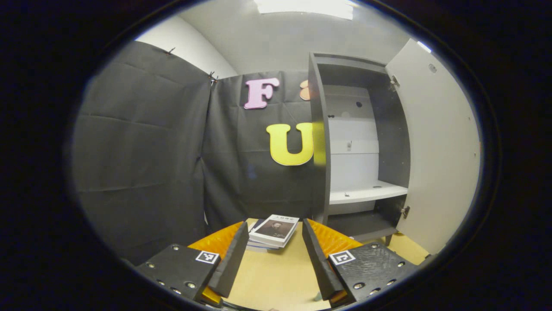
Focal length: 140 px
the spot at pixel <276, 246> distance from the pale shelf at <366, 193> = 44 cm
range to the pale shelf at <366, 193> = 40 cm
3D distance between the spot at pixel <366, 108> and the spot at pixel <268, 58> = 221 cm
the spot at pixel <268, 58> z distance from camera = 189 cm
